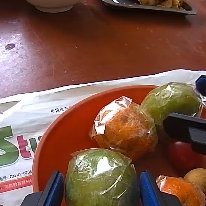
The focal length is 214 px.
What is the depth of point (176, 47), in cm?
27.5
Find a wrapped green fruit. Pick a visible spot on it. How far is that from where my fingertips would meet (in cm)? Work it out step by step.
Where the fingertips would meet: pixel (100, 183), depth ≈ 13.1 cm
Wrapped green fruit: pixel (102, 193), depth ≈ 10.4 cm
Forward = object depth - fingertip depth = 10.4 - 13.1 = -2.7 cm
Right of the fingertips ≈ 0.1 cm
Down from the fingertips ≈ -0.1 cm
Total distance = √(forward² + right² + down²) = √((-2.7)² + 0.1² + (-0.1)²) = 2.7 cm
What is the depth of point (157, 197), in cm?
9.3
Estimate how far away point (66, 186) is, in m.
0.117
